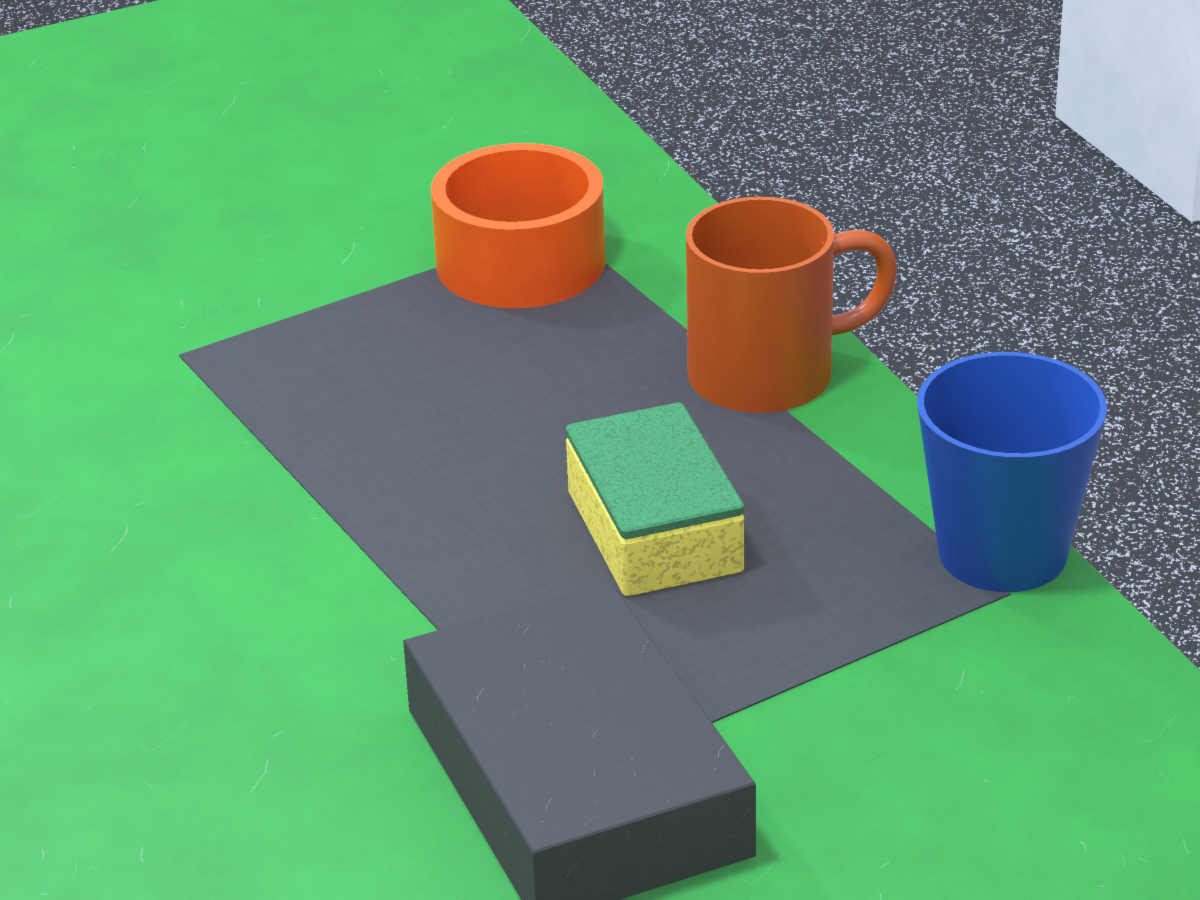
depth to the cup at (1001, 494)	1.3 metres
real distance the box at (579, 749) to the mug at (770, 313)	0.3 metres
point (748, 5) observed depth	3.3 metres
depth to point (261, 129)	1.7 metres
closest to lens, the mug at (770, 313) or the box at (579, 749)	the box
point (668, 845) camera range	1.2 metres
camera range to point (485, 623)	1.3 metres
